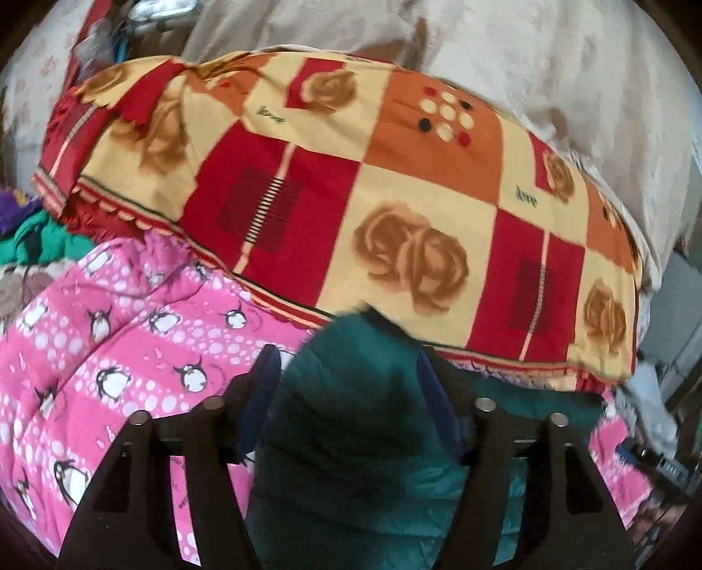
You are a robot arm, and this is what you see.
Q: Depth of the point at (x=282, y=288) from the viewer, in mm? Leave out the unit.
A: 417
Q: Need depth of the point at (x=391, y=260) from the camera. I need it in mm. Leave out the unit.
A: 432
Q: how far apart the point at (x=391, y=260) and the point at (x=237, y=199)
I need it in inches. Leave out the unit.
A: 10.6
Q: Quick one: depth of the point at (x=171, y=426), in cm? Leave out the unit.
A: 6.1
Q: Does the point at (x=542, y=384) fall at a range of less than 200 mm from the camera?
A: no
